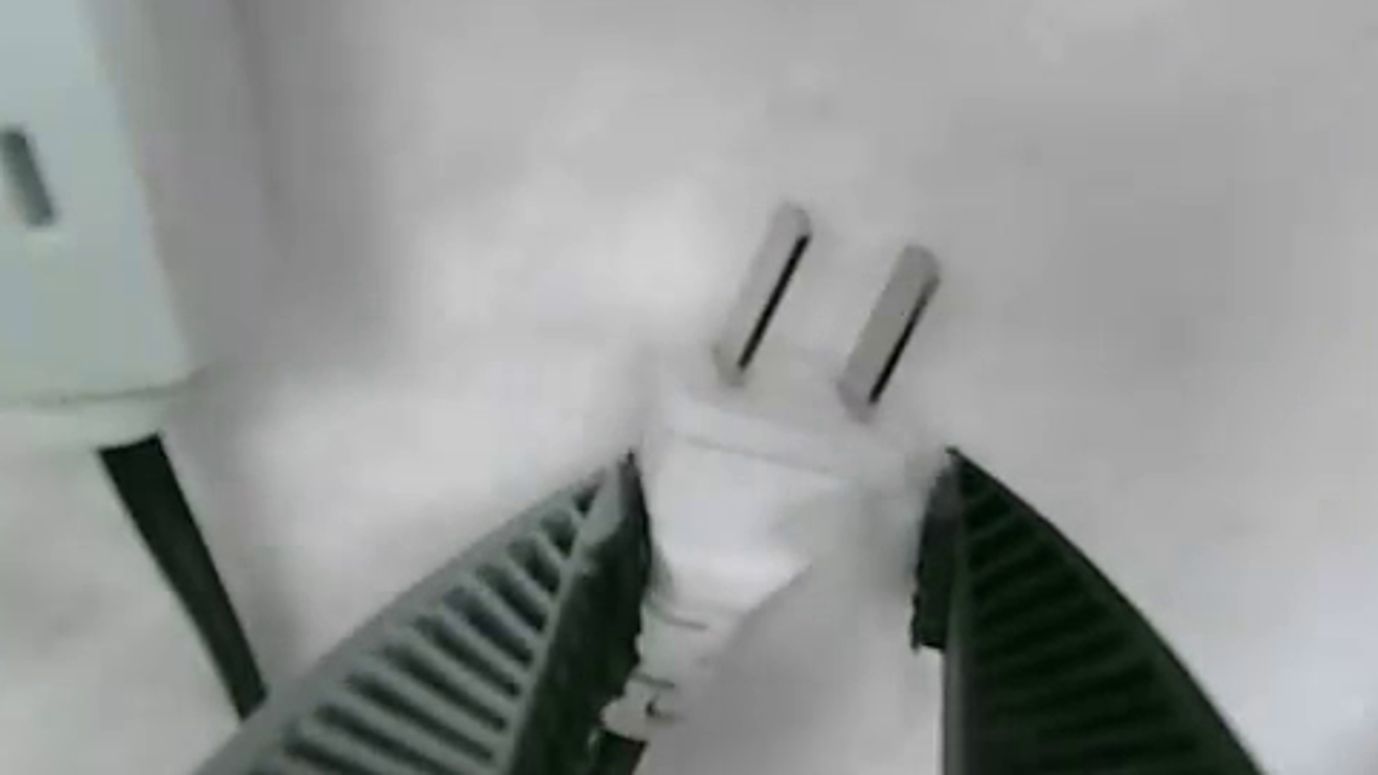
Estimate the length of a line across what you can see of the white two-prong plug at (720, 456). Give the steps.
True size ≈ 2.1 cm
Opposite edges: (655, 412), (840, 539)
Size in pixels = √((840 − 655)² + (539 − 412)²) = 224 px
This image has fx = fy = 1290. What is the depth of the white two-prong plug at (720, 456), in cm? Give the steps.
Depth = focal length × true size ÷ size in pixels = 1290 × 2.1 ÷ 224 = 12.1 cm
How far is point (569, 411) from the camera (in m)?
0.124
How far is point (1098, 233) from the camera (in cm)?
12.5
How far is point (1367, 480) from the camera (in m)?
0.143
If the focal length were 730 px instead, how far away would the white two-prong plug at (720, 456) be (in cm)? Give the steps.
Depth = focal length × true size ÷ size in pixels = 730 × 2.1 ÷ 224 = 6.8 cm
